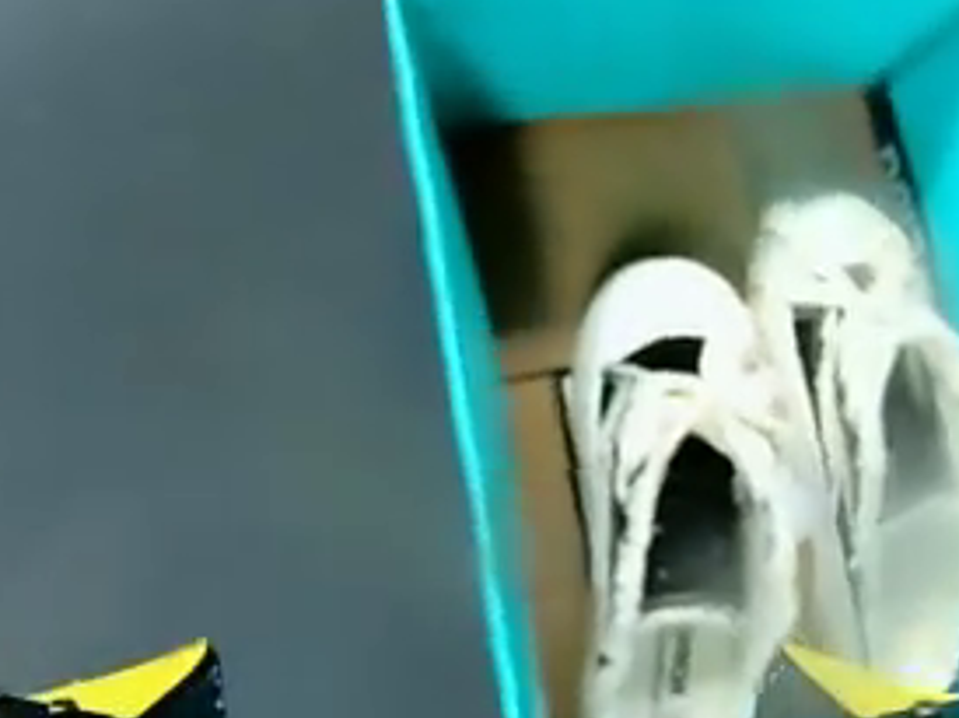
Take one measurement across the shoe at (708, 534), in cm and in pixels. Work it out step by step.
Actual span: about 8.4 cm
Edges: (588, 540), (791, 531)
Span in pixels = sqrt((791 - 588)^2 + (540 - 531)^2) = 203 px
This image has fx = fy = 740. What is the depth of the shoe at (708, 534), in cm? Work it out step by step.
Depth = focal length * actual span / span in pixels = 740 * 8.4 / 203 = 30.6 cm
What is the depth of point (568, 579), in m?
0.368
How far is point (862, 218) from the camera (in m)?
0.331
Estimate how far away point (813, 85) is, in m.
0.372
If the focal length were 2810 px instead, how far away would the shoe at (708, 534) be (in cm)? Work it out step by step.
Depth = focal length * actual span / span in pixels = 2810 * 8.4 / 203 = 116.3 cm
